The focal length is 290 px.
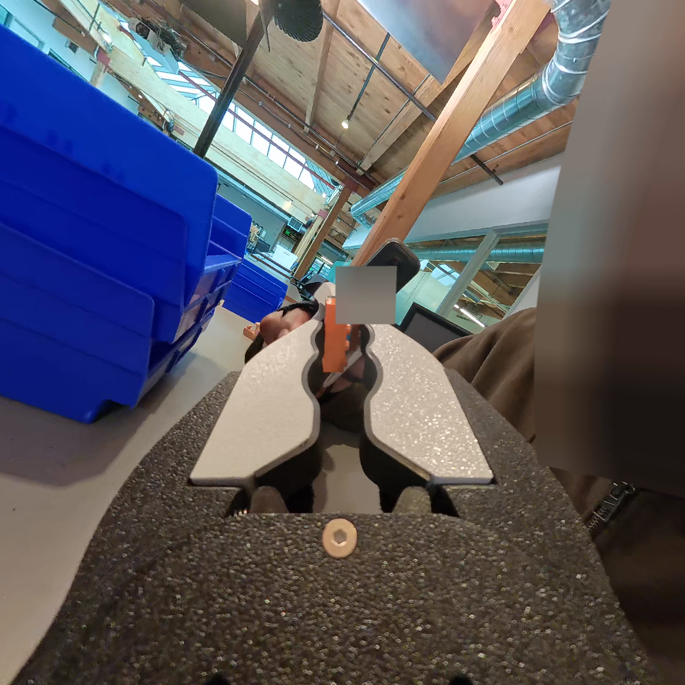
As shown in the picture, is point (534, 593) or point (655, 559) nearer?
point (534, 593)

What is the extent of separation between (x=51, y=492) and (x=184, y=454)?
0.141m

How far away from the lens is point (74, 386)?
0.576 feet

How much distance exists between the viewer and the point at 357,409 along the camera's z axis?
0.388 m

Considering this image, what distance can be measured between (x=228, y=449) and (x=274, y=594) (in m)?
0.033

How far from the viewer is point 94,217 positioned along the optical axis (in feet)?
0.486

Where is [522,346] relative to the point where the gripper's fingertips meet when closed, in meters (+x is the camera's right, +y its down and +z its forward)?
(0.228, 0.015, 0.219)

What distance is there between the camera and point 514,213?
285.3 centimetres

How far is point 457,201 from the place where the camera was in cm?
412.5

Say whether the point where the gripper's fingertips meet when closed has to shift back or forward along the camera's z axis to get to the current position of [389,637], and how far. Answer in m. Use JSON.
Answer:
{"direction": "back", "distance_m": 0.105}

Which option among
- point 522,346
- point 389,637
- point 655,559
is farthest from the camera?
point 522,346

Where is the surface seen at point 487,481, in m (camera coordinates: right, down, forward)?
(0.032, 0.030, 0.063)

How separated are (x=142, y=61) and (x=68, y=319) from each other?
294.80 inches

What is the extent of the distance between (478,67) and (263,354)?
225.1 cm

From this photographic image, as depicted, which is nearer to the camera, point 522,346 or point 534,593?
point 534,593

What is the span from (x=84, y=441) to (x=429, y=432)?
212 mm

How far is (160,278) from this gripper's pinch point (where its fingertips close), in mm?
108

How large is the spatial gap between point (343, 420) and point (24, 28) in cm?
842.8

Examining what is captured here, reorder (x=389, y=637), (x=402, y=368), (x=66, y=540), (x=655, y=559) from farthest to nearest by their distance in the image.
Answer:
(x=655, y=559) > (x=66, y=540) > (x=402, y=368) > (x=389, y=637)

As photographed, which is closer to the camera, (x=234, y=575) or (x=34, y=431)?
(x=234, y=575)

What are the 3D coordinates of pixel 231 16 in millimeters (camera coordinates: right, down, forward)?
(-211, -620, 546)

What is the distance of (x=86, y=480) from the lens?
0.517ft

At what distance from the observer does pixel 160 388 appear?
26.1cm

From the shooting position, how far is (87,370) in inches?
6.80

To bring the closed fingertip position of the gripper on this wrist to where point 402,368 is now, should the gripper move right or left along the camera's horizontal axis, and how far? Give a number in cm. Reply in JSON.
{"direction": "right", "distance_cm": 2.1}

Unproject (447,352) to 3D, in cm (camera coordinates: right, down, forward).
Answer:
(17.1, 1.6, 46.8)

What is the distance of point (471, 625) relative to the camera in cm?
4.1
